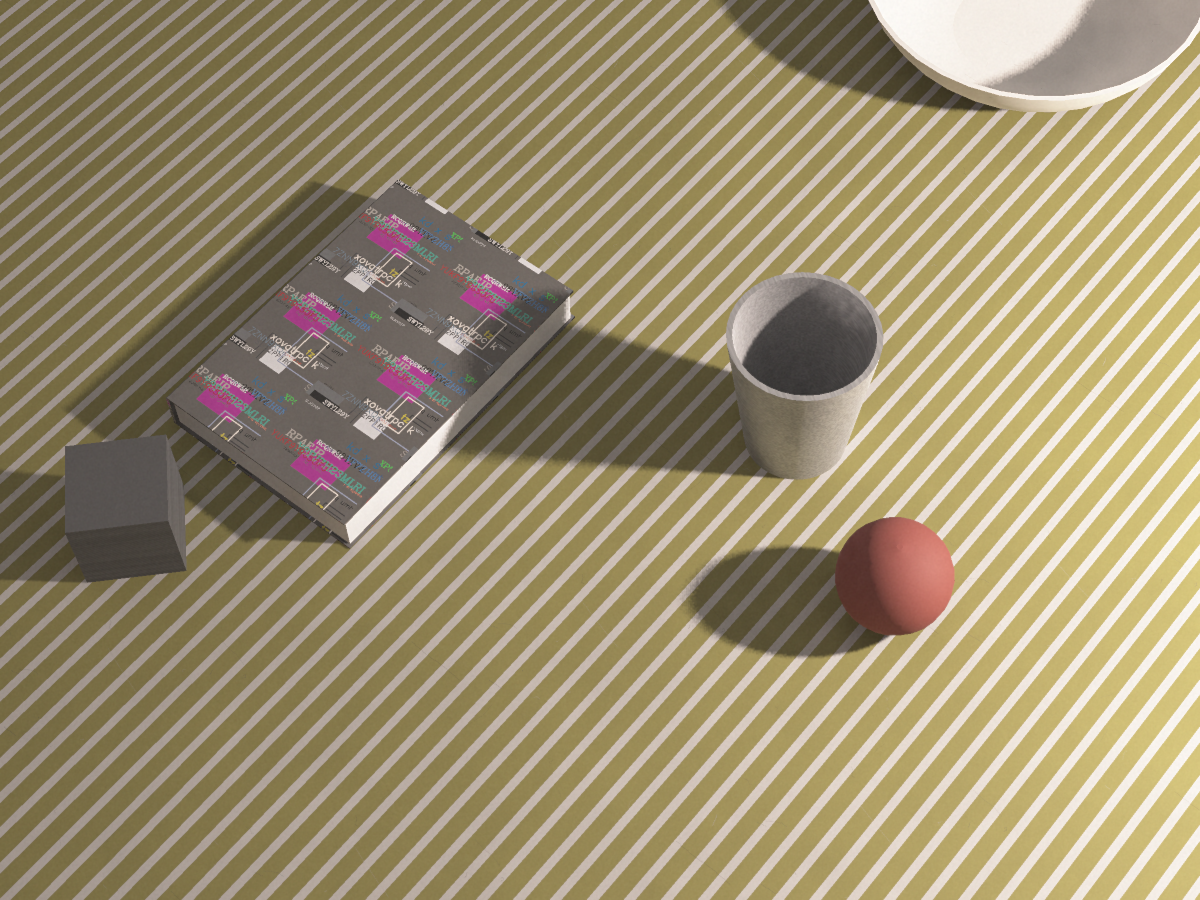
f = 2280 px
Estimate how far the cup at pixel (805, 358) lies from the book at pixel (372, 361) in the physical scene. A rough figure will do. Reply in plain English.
Best guess: 22 cm.

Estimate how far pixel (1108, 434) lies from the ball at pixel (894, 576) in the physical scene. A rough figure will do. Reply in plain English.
Best guess: 17 cm.

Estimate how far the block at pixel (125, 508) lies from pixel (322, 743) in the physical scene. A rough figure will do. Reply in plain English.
Best guess: 15 cm.

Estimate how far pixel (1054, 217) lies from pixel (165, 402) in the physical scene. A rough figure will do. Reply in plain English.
Best guess: 49 cm.

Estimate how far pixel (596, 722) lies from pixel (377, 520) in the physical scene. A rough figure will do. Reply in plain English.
Best guess: 16 cm.

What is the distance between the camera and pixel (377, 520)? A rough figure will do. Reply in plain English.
Approximately 114 cm.

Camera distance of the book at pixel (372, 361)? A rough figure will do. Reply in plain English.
It's 117 cm away.

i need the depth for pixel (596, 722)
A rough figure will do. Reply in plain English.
108 cm from the camera.

